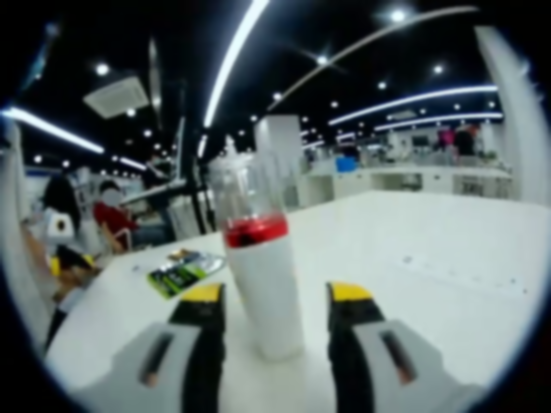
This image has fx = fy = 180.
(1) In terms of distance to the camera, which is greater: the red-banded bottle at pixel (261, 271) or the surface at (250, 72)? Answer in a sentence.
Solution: The surface at (250, 72) is the more distant one.
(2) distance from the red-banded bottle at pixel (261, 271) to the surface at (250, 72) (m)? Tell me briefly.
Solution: Just about 3.47 m.
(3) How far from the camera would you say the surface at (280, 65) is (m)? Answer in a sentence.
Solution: It's 2.41 m away.
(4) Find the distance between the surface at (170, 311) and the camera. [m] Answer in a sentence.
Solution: I'd estimate 0.19 m.
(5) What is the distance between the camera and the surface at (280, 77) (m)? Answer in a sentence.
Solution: I'd say 2.83 m.
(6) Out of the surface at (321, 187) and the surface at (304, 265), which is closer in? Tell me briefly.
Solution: The surface at (304, 265), I think.
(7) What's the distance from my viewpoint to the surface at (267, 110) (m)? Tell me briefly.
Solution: About 4.34 m.
